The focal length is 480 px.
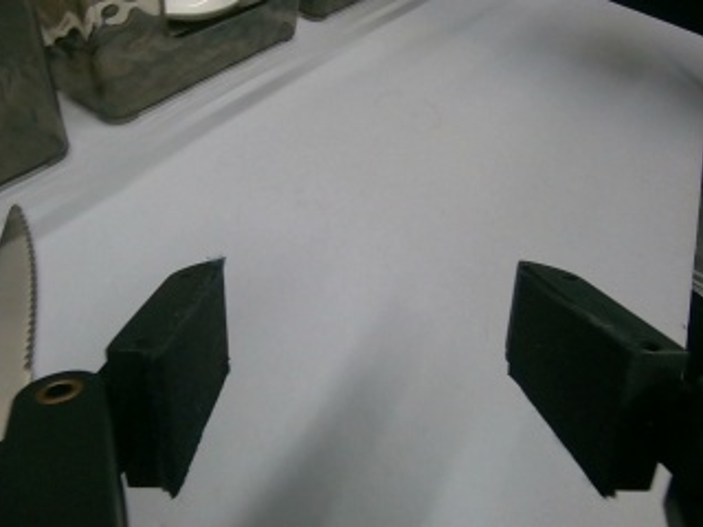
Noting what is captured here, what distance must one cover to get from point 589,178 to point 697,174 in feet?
0.274

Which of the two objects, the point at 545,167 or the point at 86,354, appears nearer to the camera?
the point at 86,354

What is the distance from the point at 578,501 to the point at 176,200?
0.608 ft

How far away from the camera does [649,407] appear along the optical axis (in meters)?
0.071

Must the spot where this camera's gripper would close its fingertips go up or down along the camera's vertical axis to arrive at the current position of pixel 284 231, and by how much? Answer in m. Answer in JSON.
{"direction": "up", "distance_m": 0.021}

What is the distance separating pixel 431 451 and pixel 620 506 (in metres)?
0.064

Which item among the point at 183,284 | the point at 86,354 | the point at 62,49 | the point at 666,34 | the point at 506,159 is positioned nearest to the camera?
the point at 183,284

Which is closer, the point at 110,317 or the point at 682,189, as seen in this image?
the point at 110,317

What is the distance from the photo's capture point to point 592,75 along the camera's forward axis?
369 mm

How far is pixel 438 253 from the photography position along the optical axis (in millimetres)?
214

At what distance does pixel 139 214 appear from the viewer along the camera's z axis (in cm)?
19.0

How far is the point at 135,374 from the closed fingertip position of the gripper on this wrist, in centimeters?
6.0

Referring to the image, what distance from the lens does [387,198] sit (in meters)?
0.229

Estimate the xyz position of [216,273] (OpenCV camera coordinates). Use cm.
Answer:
(-2.7, 0.2, 9.2)

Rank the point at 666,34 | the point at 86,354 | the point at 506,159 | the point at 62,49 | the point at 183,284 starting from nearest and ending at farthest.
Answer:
the point at 183,284, the point at 86,354, the point at 62,49, the point at 506,159, the point at 666,34

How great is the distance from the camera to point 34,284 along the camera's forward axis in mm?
159

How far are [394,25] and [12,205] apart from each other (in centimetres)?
28.4

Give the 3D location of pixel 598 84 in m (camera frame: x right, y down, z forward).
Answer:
(0.183, -0.133, 0.362)

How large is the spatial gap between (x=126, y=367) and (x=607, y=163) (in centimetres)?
30.3

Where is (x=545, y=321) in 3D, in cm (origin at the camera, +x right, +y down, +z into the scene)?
(3.5, 1.1, 8.8)

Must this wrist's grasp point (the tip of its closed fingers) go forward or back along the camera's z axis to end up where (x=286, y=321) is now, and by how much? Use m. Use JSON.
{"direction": "forward", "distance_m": 0.060}

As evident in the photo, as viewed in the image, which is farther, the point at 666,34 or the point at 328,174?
the point at 666,34

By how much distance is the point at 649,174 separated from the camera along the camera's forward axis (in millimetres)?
294

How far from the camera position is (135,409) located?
6.7cm

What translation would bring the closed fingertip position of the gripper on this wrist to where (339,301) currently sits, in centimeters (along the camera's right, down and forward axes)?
(-0.9, 0.7, 7.2)

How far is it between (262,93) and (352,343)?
0.160 m

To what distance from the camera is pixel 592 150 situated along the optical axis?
299mm
